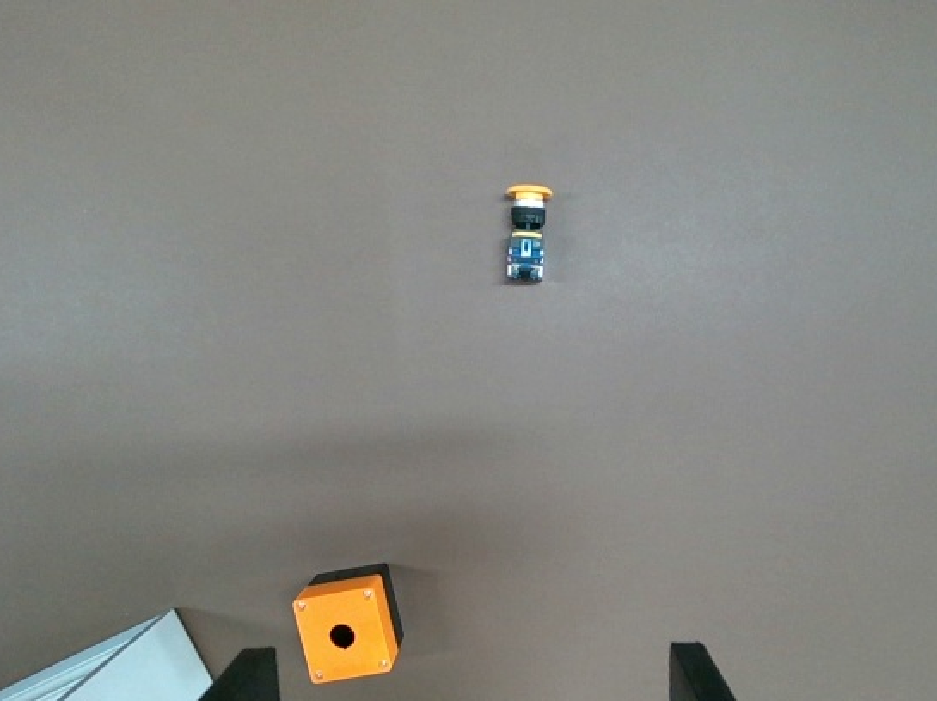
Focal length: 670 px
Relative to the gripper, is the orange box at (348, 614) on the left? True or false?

True.

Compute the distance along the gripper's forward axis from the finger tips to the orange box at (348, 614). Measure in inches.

15.2 in.

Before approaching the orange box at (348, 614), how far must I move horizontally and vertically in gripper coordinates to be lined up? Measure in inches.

Left by 5.1 in, then down by 6.1 in.

